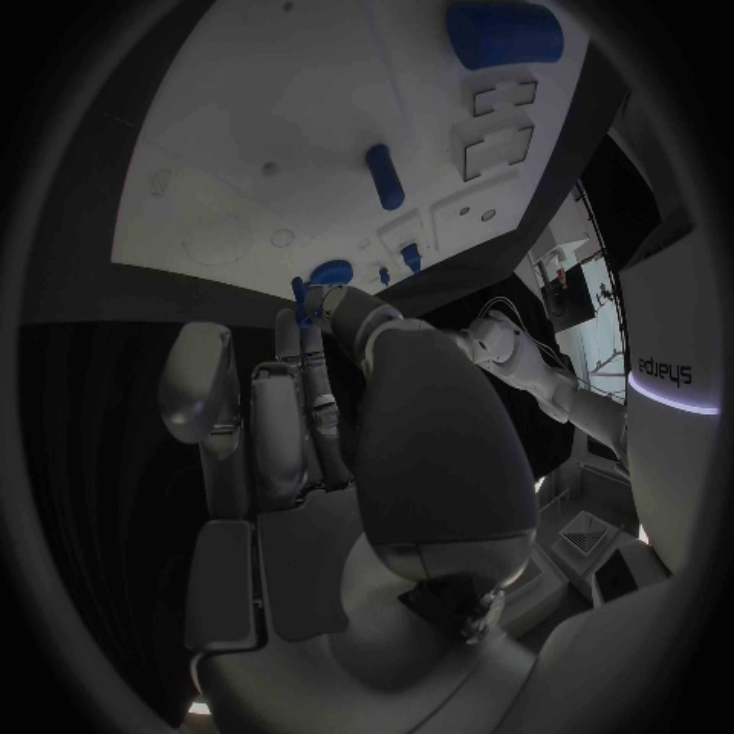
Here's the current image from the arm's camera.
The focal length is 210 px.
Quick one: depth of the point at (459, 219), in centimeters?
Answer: It's roughly 22.0 centimeters from the lens.
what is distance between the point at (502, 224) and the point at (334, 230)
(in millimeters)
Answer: 269 millimeters or so.
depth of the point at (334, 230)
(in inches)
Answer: Somewhere near 7.5 inches.
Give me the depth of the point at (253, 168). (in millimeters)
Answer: It's 91 millimeters away.
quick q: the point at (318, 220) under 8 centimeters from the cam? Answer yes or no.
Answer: no
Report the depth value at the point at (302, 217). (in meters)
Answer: Roughly 0.151 meters.
